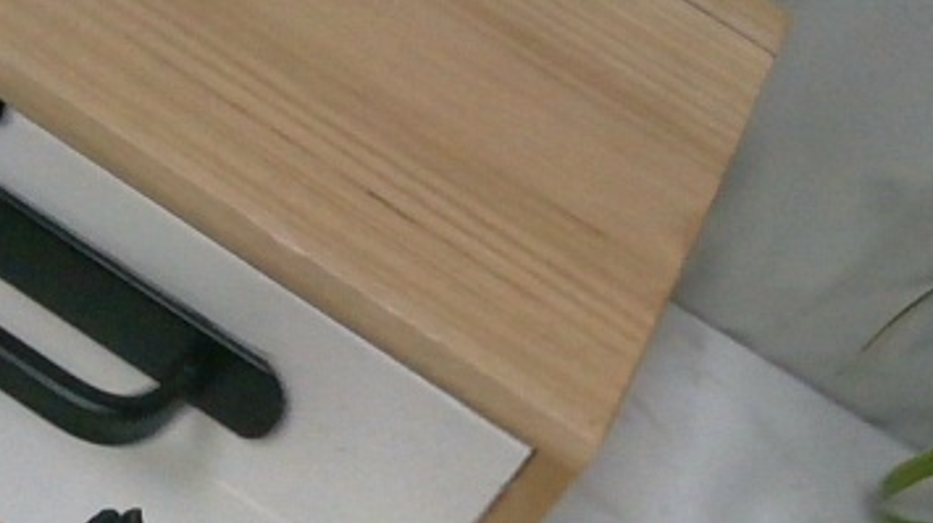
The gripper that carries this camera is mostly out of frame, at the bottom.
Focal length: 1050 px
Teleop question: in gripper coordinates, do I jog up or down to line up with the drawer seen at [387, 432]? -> down
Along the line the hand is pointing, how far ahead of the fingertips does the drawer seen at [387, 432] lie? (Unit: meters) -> 0.118 m
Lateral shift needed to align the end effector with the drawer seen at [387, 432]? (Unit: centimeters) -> left by 2.0 cm
